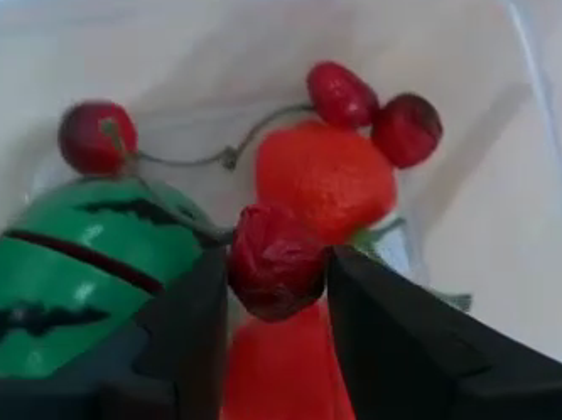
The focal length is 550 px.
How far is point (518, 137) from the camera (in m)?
0.195
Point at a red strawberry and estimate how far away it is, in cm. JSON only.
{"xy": [321, 179], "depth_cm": 14.7}
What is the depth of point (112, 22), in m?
0.175
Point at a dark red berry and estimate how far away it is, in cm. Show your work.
Position in the image: (275, 262)
Endpoints: (266, 319), (287, 211)
Size in pixels = sqrt((287 - 266)^2 + (319 - 211)^2) = 110 px
Actual size ≈ 2.2 cm
Depth = focal length * actual size / size in pixels = 550 * 2.2 / 110 = 11.0 cm
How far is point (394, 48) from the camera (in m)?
0.190
